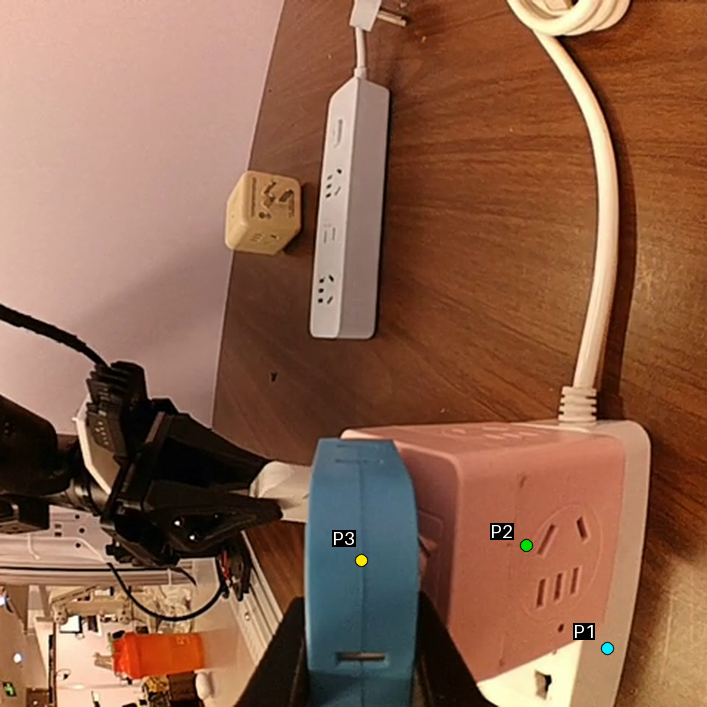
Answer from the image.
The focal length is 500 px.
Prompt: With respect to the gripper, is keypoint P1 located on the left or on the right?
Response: Right.

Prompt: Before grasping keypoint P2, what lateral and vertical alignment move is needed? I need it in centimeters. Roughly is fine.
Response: Right by 4 centimetres, up by 0 centimetres.

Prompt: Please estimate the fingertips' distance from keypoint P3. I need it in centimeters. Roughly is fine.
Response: 3 centimetres.

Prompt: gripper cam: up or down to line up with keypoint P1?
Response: Down.

